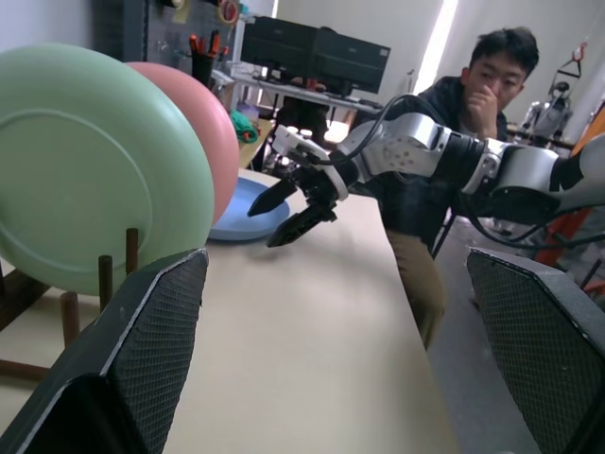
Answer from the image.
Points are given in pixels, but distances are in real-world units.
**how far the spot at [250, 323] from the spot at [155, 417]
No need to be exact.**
273 mm.

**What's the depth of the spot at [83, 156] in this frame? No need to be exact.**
237 mm.

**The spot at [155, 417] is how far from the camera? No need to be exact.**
68 mm.

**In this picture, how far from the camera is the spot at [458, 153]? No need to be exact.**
423 mm.

